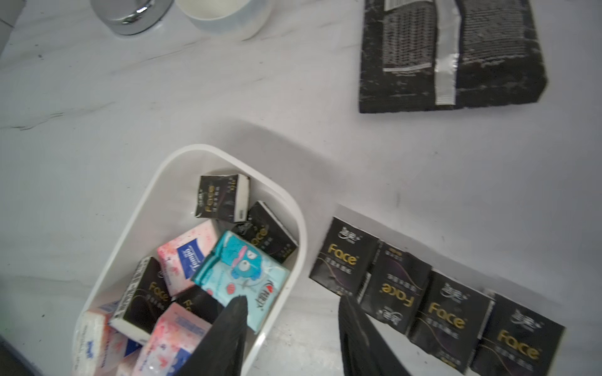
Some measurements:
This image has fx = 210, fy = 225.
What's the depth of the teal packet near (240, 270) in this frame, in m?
0.184 meters
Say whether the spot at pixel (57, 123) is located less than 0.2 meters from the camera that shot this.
Nope
